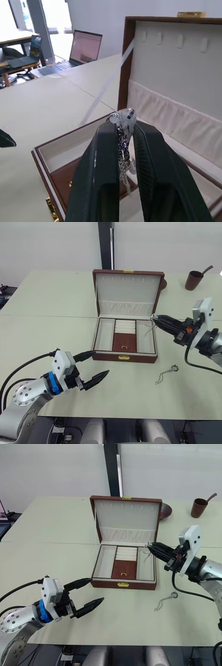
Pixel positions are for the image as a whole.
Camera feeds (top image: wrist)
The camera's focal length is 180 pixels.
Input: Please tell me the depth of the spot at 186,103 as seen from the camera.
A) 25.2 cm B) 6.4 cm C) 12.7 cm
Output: A
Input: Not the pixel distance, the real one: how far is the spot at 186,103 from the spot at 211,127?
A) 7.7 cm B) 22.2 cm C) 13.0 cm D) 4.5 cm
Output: D
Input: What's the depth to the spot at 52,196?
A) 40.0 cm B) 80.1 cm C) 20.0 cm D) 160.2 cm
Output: C
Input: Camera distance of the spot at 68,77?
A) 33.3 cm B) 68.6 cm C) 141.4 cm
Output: B
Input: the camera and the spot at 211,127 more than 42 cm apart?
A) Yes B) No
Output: B
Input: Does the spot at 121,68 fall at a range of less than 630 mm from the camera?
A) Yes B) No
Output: A
